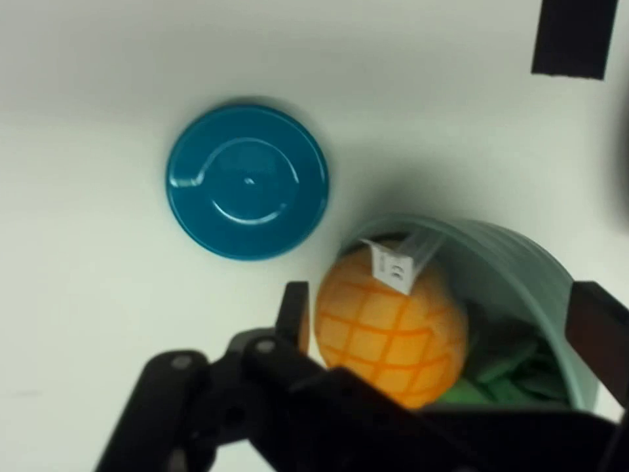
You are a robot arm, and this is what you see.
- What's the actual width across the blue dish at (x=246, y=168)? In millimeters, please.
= 95
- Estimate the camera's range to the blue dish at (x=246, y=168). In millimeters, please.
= 290
